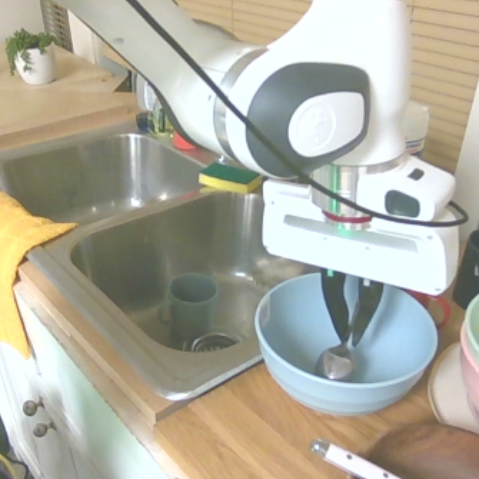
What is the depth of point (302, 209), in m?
0.560
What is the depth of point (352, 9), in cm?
41.7
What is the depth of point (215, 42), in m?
0.478
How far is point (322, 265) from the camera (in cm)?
58.8
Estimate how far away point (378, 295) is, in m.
0.579
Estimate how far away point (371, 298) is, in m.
0.571
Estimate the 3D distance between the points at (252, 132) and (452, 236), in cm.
21.1
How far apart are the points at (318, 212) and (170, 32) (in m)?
0.212
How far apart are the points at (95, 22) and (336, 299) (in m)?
0.351
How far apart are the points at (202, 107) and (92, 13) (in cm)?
10.6
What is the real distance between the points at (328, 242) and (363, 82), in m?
0.177
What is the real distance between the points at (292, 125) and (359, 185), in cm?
10.9
